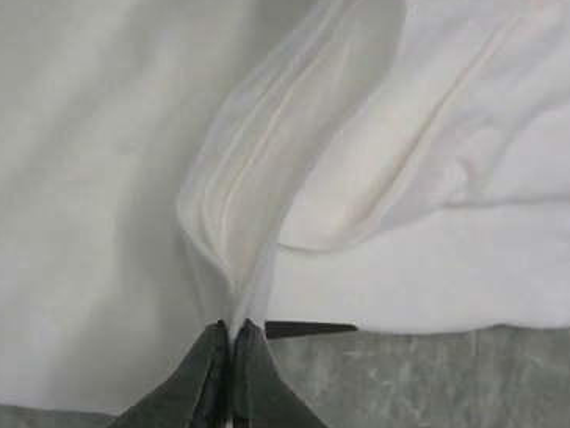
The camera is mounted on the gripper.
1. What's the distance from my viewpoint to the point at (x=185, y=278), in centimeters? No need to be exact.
20 centimeters.
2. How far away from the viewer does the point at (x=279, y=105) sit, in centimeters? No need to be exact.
20 centimeters.
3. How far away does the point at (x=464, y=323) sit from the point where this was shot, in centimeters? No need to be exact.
28 centimeters.
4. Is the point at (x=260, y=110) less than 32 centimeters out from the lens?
Yes.
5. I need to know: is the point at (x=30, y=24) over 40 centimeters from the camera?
No.
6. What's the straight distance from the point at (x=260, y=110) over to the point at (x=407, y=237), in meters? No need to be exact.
0.10 meters.
